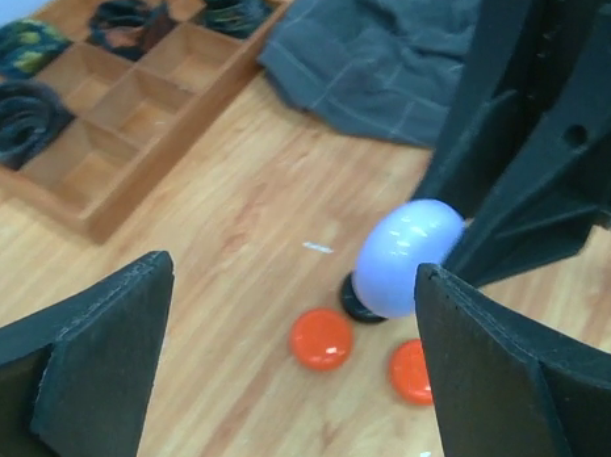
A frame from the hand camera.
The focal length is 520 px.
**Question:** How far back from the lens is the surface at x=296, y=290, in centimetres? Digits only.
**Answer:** 44.4

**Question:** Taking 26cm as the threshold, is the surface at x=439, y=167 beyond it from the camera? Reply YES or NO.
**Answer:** NO

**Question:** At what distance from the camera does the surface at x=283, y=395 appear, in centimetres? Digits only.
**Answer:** 39.7

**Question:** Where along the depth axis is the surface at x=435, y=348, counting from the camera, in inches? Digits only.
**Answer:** 5.1

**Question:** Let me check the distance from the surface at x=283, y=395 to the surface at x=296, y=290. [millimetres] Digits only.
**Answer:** 88

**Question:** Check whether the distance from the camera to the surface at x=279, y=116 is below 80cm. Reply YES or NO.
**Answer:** YES

